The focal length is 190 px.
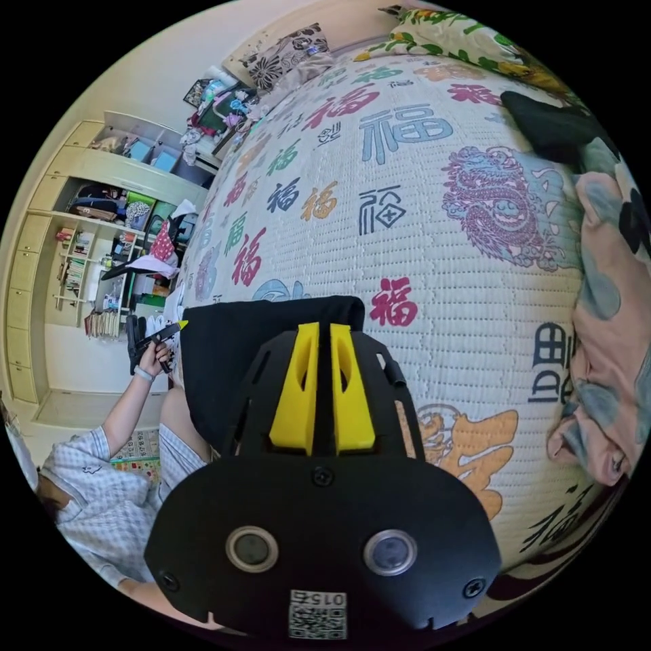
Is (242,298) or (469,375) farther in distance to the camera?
(242,298)

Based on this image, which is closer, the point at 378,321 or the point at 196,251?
the point at 378,321

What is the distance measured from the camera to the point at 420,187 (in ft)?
0.456

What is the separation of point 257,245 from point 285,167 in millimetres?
170

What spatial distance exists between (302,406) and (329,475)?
0.029m

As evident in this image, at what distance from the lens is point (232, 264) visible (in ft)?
1.086

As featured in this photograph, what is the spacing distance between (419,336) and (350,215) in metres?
0.144

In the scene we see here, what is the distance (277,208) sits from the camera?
0.860 ft

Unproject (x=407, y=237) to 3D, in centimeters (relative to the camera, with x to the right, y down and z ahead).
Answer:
(7.1, -8.3, 14.6)

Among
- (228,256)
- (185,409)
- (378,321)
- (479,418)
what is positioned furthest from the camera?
(185,409)

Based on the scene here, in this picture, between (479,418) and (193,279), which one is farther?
(193,279)

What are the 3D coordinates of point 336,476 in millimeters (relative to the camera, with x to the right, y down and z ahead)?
(3, 41, 45)

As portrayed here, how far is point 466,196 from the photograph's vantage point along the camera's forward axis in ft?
0.373

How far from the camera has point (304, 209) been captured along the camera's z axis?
226 mm

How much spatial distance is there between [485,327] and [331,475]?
0.442 ft

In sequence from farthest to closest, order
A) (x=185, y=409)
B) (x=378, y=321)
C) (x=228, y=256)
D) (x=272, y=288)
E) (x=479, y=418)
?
(x=185, y=409), (x=228, y=256), (x=272, y=288), (x=378, y=321), (x=479, y=418)

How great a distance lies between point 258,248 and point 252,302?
3.83 inches

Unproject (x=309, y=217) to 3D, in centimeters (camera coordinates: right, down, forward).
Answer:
(-2.2, -14.6, 21.8)

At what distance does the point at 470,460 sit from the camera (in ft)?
0.322

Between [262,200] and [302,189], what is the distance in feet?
0.378

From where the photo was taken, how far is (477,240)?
111 mm

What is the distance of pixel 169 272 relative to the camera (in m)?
0.931

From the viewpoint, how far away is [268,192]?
0.289 metres
